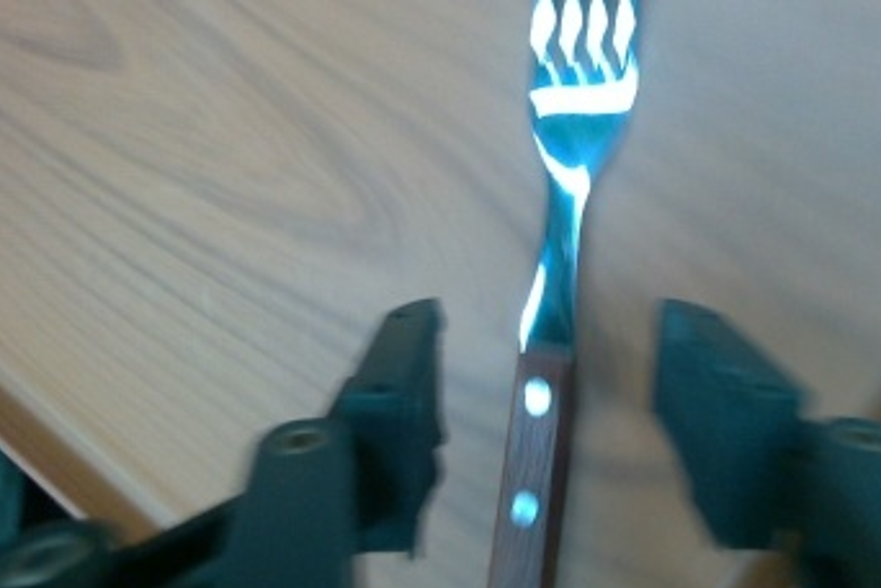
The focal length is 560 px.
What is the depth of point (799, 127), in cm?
12.1
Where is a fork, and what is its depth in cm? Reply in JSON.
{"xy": [586, 83], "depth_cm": 13.3}
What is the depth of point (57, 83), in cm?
17.3
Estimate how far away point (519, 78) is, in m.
0.14
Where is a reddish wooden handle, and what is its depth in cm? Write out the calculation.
Location: (542, 403)
Edge pixels: (503, 482), (562, 489)
Size in pixels = sqrt((562 - 503)^2 + (489 - 482)^2) = 59 px
True size: about 1.4 cm
Distance = focal length * true size / size in pixels = 560 * 1.4 / 59 = 13.3 cm
